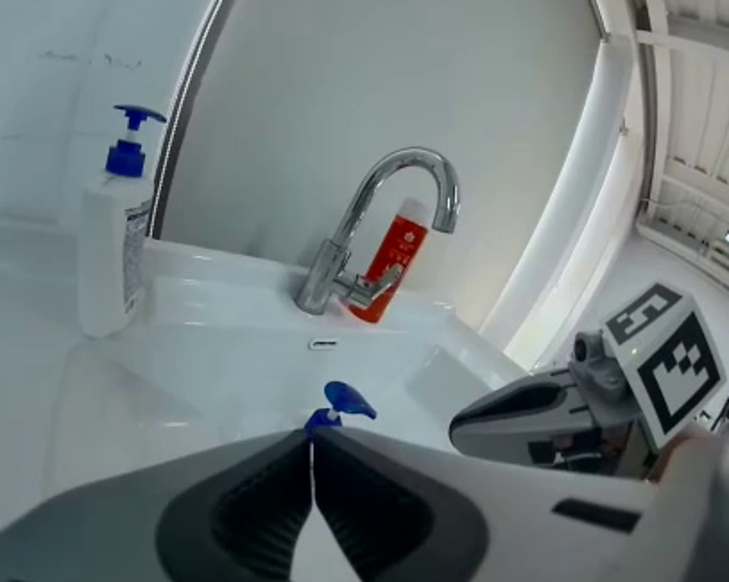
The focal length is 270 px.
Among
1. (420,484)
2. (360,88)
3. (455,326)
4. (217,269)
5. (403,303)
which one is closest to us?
(420,484)

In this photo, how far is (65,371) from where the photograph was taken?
0.435 ft

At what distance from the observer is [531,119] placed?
905mm

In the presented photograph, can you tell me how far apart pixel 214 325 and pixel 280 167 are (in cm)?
33.9

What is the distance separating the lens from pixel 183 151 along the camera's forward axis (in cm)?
34.7

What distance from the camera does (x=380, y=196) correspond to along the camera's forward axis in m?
0.64

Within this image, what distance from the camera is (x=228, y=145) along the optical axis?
0.39 meters

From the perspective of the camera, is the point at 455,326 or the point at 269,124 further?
the point at 455,326

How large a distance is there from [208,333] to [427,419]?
44.8 centimetres

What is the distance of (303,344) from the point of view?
0.36 m

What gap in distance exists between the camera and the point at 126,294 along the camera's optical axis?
0.18 meters

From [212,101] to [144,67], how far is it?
0.17m

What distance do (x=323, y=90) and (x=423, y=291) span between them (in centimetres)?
70.8

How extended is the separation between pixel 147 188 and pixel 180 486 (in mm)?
222

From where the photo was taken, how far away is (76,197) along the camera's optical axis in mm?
190

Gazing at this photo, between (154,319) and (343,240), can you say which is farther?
(343,240)

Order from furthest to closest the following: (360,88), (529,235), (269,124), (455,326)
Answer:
1. (529,235)
2. (455,326)
3. (360,88)
4. (269,124)

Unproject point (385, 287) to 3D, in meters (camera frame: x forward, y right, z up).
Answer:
(0.368, 0.029, 0.005)

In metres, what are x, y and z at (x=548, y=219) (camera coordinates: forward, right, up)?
(1.363, 1.015, 0.385)

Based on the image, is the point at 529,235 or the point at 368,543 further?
the point at 529,235

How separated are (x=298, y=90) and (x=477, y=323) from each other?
1422 mm

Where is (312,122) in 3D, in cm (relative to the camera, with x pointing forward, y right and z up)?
(45.9, -8.9, 32.1)

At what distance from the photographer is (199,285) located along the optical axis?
0.999 feet
